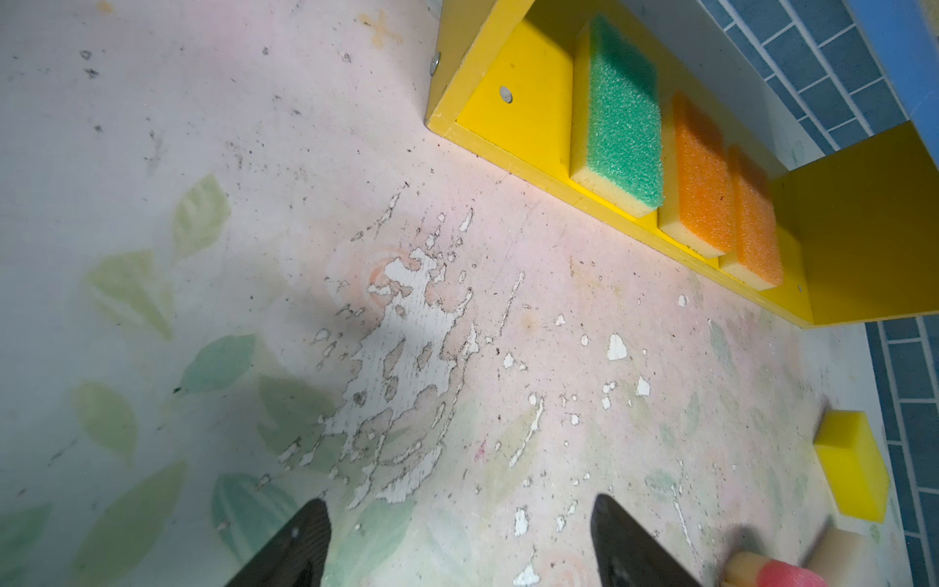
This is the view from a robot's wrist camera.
lens-to-small yellow sponge at (846, 445) distance ... 348 millimeters
length of the green-topped sponge at (617, 119) ... 117 millimeters
closer: the orange-topped sponge at (696, 213) or the green-topped sponge at (617, 119) ... The green-topped sponge
